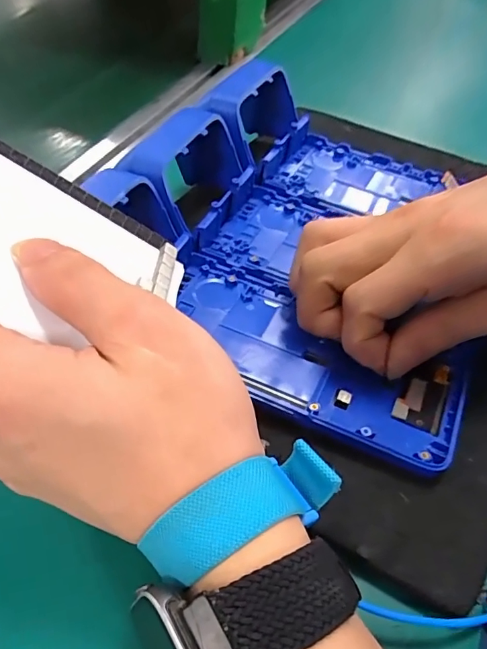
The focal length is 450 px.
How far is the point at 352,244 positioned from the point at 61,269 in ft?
0.450

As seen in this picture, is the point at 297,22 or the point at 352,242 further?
the point at 297,22

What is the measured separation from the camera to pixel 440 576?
17.4 cm

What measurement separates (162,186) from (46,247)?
12.2 cm

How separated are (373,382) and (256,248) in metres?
0.114

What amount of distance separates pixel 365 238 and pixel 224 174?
0.489 ft

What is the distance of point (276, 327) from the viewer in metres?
0.251

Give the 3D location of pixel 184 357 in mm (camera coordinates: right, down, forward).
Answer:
(-18, 10, 131)

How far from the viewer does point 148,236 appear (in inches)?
8.06

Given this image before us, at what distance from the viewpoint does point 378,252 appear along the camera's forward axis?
0.735ft

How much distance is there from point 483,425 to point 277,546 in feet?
0.518

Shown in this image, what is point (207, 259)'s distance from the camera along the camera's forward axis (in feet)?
0.911

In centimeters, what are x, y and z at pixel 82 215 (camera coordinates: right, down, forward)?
(-6.7, -4.2, 19.1)

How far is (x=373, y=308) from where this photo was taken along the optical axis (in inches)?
8.32

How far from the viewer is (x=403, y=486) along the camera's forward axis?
0.201 m

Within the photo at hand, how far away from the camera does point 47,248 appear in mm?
153

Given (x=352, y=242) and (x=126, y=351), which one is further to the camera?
(x=352, y=242)

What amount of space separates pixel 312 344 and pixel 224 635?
162 mm

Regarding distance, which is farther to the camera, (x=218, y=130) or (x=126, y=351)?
(x=218, y=130)

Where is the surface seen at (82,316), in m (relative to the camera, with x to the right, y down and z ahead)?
(-0.049, -0.002, 0.136)

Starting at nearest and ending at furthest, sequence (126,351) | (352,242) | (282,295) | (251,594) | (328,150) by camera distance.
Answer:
(251,594) < (126,351) < (352,242) < (282,295) < (328,150)

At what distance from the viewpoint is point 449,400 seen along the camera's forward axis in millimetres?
233

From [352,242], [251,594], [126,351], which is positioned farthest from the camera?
[352,242]
